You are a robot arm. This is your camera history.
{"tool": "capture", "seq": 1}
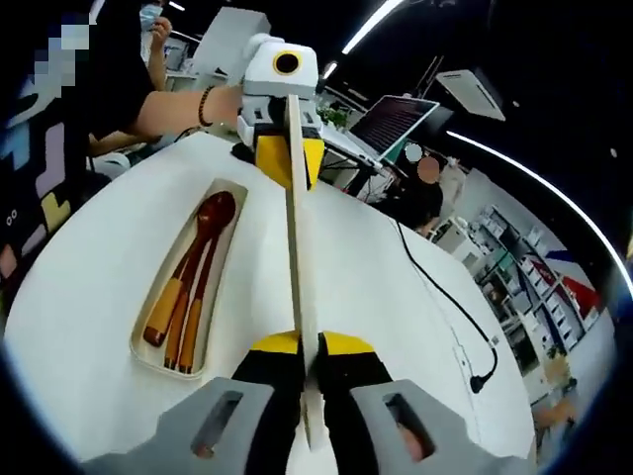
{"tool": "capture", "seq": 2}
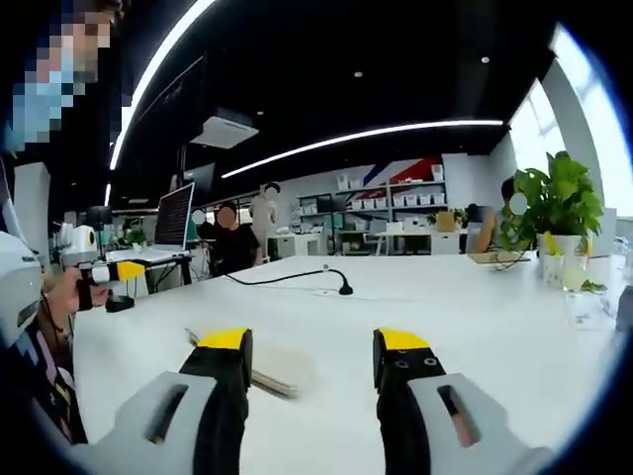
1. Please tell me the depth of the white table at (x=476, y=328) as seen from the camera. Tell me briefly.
243 mm, roughly.
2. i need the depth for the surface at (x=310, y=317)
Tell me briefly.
Around 395 mm.
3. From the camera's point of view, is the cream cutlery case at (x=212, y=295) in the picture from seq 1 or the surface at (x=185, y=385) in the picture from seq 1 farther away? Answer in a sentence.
The cream cutlery case at (x=212, y=295) in the picture from seq 1, it's more distant.
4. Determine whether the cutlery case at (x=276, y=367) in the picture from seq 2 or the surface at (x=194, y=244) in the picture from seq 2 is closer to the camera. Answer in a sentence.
The closer one is the cutlery case at (x=276, y=367) in the picture from seq 2.
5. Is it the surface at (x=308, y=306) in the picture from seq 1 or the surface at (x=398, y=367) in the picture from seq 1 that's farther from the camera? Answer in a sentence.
It would be the surface at (x=398, y=367) in the picture from seq 1.
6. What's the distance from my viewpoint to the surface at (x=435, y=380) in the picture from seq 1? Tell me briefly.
Roughly 195 mm from the viewpoint.
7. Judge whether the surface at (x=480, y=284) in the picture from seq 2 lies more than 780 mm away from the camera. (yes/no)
No.
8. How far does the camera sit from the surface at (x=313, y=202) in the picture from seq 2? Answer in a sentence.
The surface at (x=313, y=202) in the picture from seq 2 sits about 5704 mm away.
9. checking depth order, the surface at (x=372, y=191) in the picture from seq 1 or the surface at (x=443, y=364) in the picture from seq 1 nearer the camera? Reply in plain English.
The surface at (x=443, y=364) in the picture from seq 1, by the look of it.
